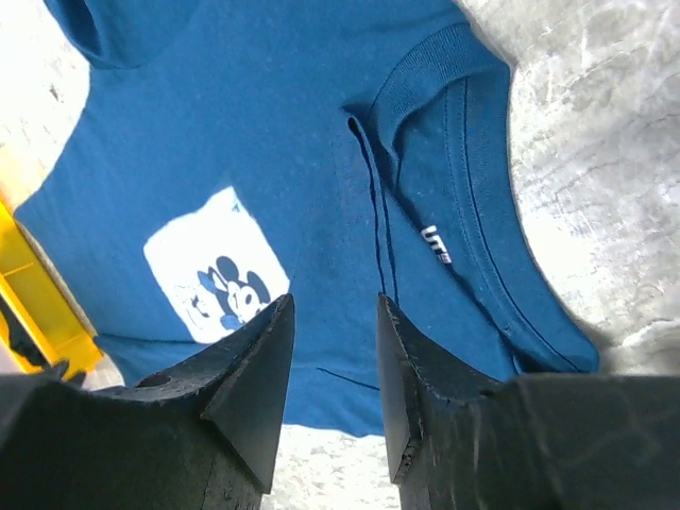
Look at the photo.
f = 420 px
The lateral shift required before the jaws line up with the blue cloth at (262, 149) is 4.9 cm to the left.
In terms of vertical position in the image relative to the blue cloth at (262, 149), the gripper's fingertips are further down.
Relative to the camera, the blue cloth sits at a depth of 25.8 cm.
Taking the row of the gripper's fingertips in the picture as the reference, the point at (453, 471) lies below it.
